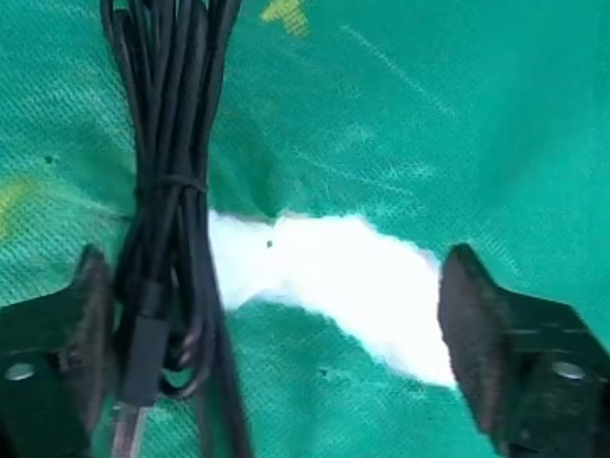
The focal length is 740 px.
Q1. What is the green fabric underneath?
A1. The bundled black cable

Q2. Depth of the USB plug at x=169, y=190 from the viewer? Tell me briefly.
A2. Depth: 15.6 cm.

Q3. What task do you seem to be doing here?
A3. Handling a bundled cable

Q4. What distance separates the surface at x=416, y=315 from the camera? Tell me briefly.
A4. Close to 18.6 cm.

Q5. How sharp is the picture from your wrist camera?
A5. The picture is somewhat soft and blurry, especially around the gripper fingers.

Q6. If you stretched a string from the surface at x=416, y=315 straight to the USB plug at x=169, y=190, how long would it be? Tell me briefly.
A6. About 7.0 cm apart.

